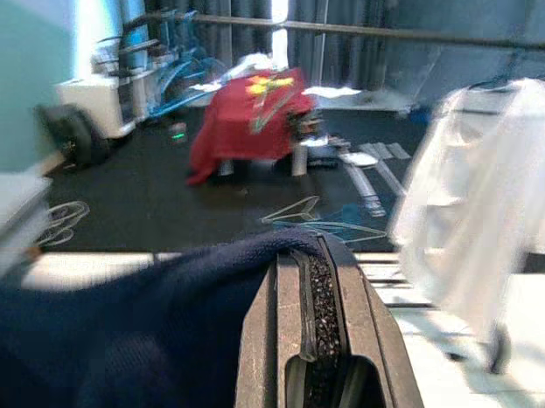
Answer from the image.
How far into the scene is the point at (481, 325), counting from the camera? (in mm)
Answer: 824 mm
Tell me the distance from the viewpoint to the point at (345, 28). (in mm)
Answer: 744 mm
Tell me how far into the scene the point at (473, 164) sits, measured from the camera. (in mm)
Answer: 809 mm
